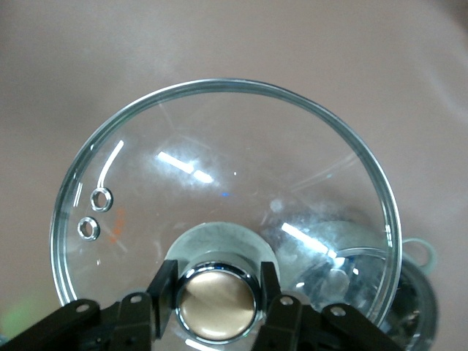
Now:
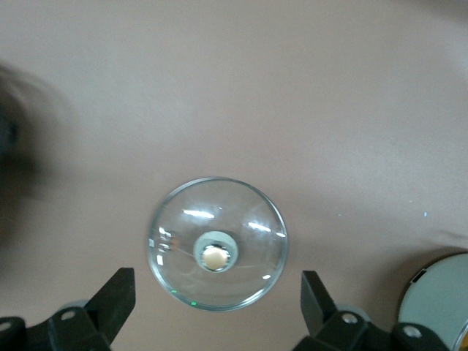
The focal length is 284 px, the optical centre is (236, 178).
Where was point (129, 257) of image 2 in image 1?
[36, 121]
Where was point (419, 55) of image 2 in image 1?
[372, 17]
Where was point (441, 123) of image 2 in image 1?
[372, 91]
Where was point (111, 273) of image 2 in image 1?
[14, 130]
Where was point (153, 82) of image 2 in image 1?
out of view
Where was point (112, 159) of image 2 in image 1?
[44, 17]
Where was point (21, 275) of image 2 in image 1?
out of view
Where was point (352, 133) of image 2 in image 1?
[284, 71]
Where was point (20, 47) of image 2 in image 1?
out of view
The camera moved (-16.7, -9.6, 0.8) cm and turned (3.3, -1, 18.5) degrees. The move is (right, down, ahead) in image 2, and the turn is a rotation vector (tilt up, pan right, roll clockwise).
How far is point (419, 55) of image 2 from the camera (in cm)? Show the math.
Same point in image 1: (372, 17)
Lens distortion: small
Without the rotation = (372, 17) rotated by (-3.3, 1, -18.5) degrees = (319, 3)
Shift in x = 319 − 419 = -100 px
Pixels from centre = 319 − 236 = 83 px
Depth = (focal length × move right − pixels from centre × move ahead) ÷ shift = (284 × (-16.7) − 83 × 0.8) ÷ (-100) = (-4742.8 − 66.4) ÷ (-100) = -4809.2 ÷ (-100) = 48.1 cm
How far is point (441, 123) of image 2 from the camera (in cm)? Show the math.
Same point in image 1: (372, 91)
Lens distortion: small
Without the rotation = (372, 91) rotated by (-3.3, 1, -18.5) degrees = (344, 69)
Shift in x = 344 − 441 = -97 px
Pixels from centre = 344 − 236 = 108 px
Depth = (focal length × move right − pixels from centre × move ahead) ÷ shift = (284 × (-16.7) − 108 × 0.8) ÷ (-97) = (-4742.8 − 86.4) ÷ (-97) = -4829.2 ÷ (-97) = 49.8 cm
